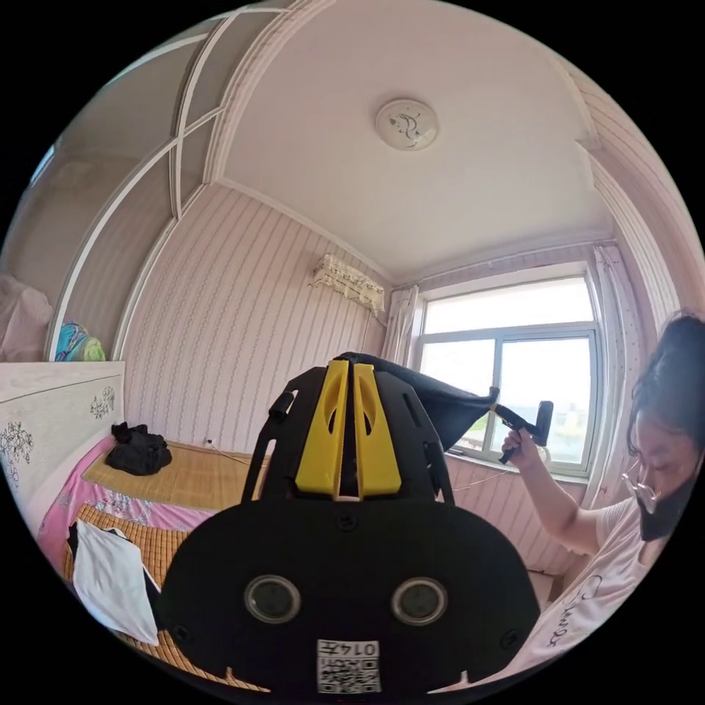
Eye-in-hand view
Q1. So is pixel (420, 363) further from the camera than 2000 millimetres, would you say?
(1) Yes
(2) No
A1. (1)

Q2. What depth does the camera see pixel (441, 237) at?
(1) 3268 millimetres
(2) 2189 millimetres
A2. (2)

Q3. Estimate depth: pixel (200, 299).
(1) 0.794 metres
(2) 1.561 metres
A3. (2)

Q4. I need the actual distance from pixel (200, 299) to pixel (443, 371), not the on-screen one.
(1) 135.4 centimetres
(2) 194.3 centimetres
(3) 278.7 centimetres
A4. (3)

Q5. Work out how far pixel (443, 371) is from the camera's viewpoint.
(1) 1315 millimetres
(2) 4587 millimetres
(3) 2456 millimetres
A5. (3)

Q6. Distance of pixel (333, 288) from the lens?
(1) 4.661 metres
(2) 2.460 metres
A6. (2)

